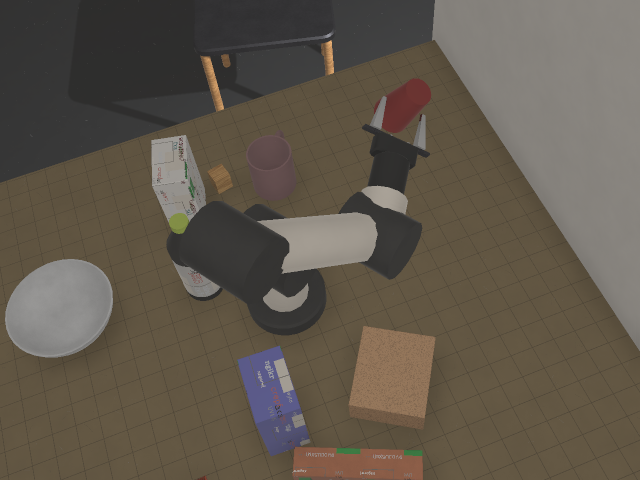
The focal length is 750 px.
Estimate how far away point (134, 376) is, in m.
1.244
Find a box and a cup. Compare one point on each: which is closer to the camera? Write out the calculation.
Box: pixel (392, 377), depth ~ 114.9 cm
Cup: pixel (404, 104), depth ~ 128.0 cm
Comparison: 114.9 < 128.0
Answer: box
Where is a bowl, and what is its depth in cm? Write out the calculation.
Position in the image: (59, 308)
Opposite edges: (9, 334), (109, 283)
Span in pixels = sqrt((109 - 9)**2 + (334 - 283)**2) = 112 px
True span ~ 18.0 cm
Depth = focal length * true span / span in pixels = 750 * 18.0 / 112 = 120.5 cm
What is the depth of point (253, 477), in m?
1.144
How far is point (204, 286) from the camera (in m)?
1.266
